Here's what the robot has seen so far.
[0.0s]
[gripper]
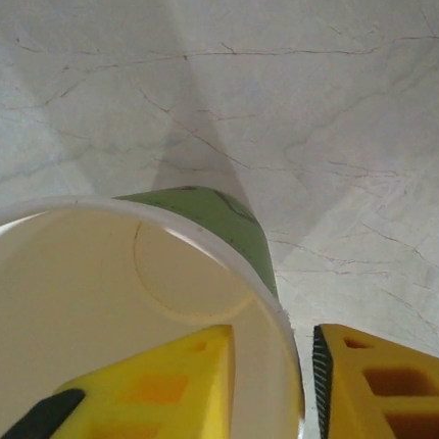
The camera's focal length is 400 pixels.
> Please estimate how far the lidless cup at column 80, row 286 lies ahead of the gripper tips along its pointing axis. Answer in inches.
1.5 in
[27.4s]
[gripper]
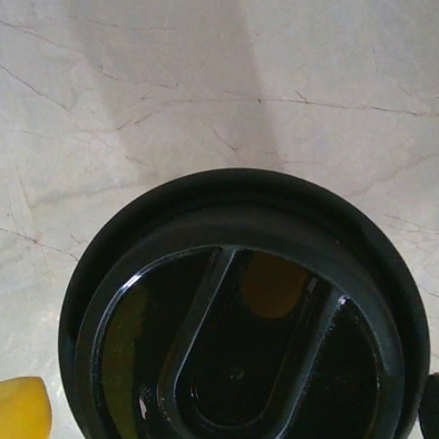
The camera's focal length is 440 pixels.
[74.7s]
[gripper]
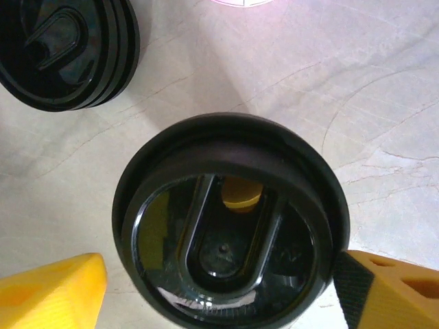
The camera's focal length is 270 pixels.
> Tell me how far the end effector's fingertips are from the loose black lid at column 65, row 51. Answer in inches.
6.3 in
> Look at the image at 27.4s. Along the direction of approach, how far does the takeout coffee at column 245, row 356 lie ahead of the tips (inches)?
0.3 in
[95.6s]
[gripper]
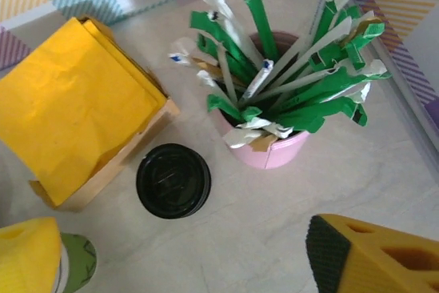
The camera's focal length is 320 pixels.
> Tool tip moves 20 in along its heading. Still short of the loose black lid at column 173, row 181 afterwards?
no
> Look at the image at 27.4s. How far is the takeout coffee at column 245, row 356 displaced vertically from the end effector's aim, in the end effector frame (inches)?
0.2 in up
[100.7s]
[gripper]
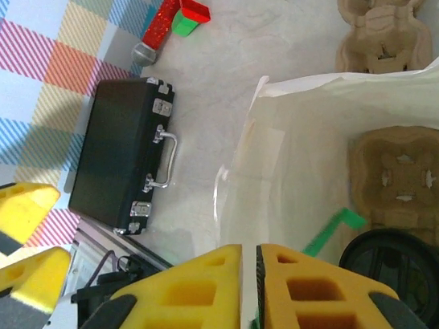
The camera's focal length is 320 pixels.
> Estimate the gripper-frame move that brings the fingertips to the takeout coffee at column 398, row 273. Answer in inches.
4.8 in to the right, 5.4 in down and 4.5 in forward
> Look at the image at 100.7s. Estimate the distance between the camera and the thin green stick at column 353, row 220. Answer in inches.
13.9 in
